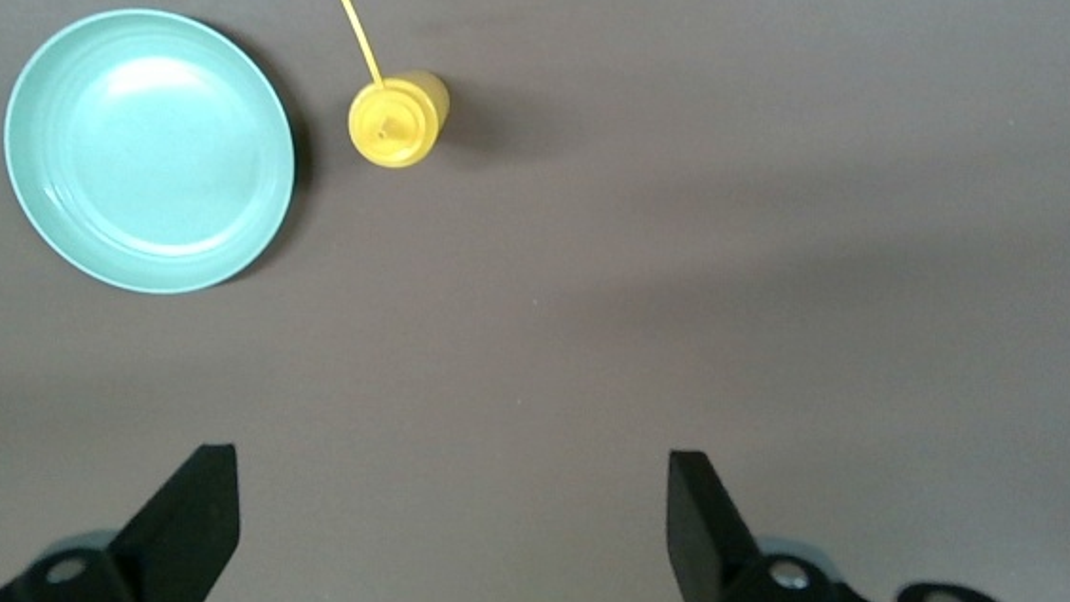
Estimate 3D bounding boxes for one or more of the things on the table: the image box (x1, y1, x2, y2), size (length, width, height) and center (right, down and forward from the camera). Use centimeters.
turquoise plate: [4, 9, 296, 294]; [19.4, 19.2, 2.2]; [-26.9, -10.3, 50.1] cm

